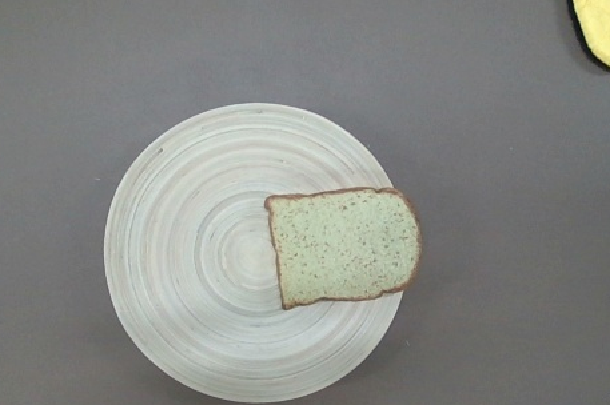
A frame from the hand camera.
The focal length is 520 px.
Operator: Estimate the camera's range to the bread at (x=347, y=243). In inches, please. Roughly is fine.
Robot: About 20 inches
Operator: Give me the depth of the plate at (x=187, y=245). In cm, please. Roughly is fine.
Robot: About 53 centimetres
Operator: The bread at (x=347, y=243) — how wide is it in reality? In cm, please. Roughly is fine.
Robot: About 14 centimetres
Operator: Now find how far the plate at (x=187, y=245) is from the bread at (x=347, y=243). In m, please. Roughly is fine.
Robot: About 0.16 metres
